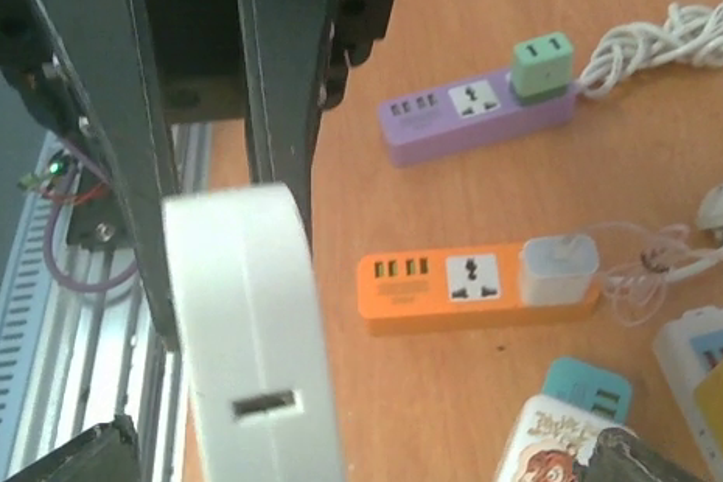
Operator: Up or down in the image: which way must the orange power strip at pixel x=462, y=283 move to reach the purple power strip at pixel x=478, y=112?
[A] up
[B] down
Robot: A
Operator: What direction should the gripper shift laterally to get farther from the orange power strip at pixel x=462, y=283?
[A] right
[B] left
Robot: B
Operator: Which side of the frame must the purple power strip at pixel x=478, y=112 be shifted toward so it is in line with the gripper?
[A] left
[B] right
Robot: A
